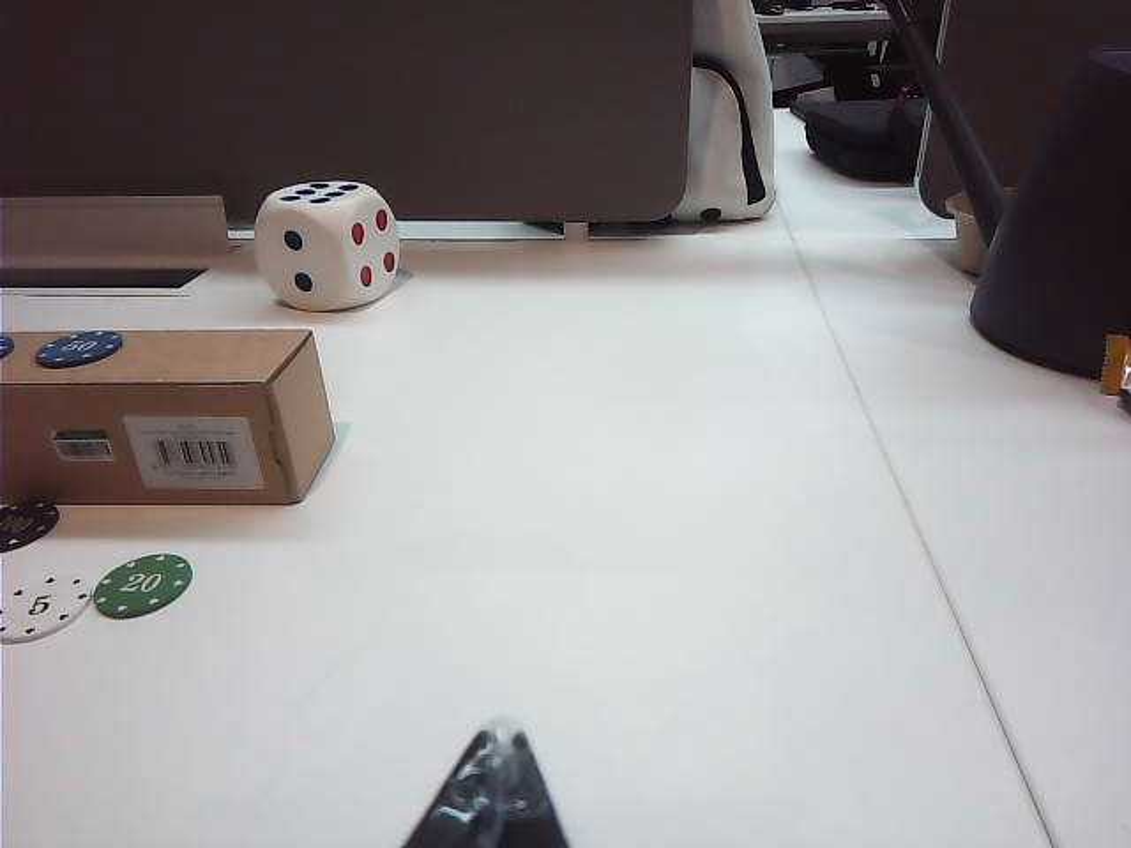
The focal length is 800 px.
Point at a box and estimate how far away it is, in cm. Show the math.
Position in the image: (189, 416)
Edges: (166, 331), (166, 502)
Size in pixels = 502 - 331 = 171 px
True size: about 8.8 cm
Distance = focal length * true size / size in pixels = 800 * 8.8 / 171 = 41.2 cm
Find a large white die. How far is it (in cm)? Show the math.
Position in the image: (327, 246)
Edges: (255, 245), (398, 245)
Size in pixels = 398 - 255 = 143 px
True size: about 10.7 cm
Distance = focal length * true size / size in pixels = 800 * 10.7 / 143 = 59.9 cm
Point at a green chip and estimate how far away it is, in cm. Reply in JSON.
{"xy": [147, 583], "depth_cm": 34.7}
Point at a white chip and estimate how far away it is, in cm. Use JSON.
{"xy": [41, 605], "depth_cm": 33.6}
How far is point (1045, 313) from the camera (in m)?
0.49
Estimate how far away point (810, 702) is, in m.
0.28
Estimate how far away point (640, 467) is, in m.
0.42
